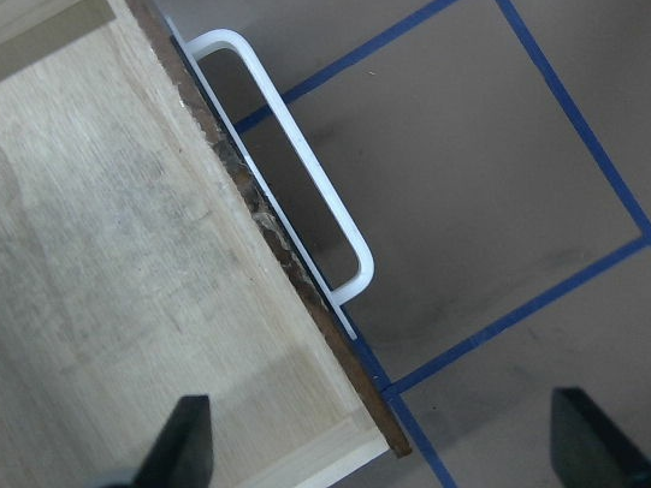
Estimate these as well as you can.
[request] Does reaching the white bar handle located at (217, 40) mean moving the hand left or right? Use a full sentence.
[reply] In the photo, the white bar handle is found to the left of the gripper.
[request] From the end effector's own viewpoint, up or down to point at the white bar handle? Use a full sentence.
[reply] To point straight at the white bar handle, the robot's hand shifts in its camera picture up.
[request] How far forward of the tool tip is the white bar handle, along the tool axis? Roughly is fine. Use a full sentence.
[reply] To be level with the white bar handle, the gripper must still advance 154 mm.
